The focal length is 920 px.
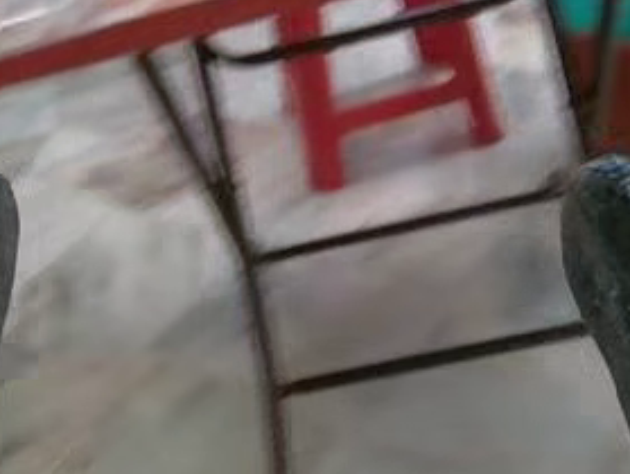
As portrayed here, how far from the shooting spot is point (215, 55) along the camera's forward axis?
963mm

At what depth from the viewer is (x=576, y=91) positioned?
3.139 feet

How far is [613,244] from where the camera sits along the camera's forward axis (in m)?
0.094

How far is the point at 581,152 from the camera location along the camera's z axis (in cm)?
97.9

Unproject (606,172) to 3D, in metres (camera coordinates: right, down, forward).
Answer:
(0.029, -0.007, 0.097)

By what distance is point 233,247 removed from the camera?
3.273 ft

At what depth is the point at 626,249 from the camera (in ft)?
0.301

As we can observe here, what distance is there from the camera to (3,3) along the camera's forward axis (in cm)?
47.2

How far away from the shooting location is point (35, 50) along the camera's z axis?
0.416m

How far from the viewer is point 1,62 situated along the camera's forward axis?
41.8cm
